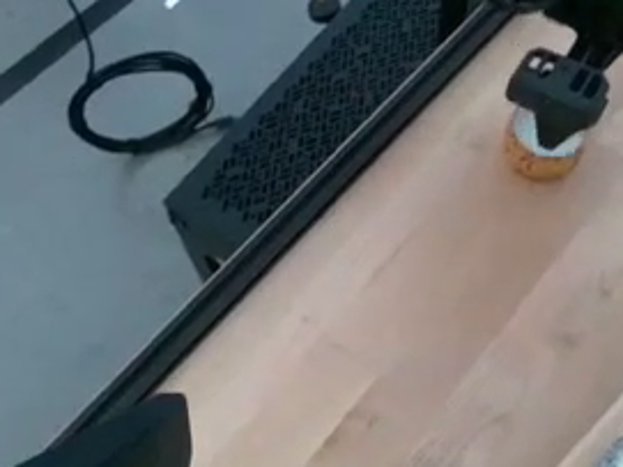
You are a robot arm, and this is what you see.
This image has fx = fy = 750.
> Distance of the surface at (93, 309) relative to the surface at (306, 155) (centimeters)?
75.0 cm
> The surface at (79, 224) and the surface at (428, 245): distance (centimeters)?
120.7 cm
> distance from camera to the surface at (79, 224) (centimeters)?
161.7 cm
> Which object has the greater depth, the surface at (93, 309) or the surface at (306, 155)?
the surface at (93, 309)
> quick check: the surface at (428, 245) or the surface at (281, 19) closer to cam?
the surface at (428, 245)
